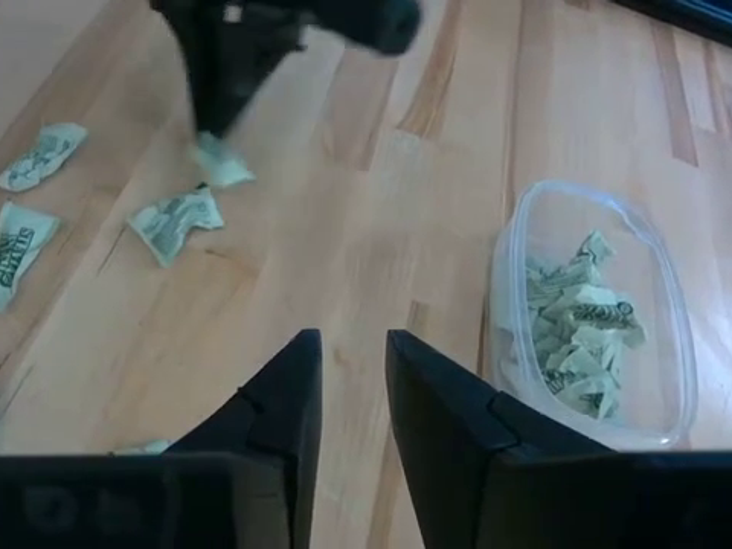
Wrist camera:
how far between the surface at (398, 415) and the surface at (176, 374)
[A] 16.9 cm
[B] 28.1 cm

[A]

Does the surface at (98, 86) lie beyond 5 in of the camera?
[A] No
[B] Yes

[B]

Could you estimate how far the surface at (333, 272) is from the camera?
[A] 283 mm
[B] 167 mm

[A]

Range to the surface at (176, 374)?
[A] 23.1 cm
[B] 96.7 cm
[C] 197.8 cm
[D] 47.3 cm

[A]

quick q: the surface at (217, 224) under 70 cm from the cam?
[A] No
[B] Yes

[B]

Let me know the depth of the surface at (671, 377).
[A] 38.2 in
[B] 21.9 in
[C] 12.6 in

[C]

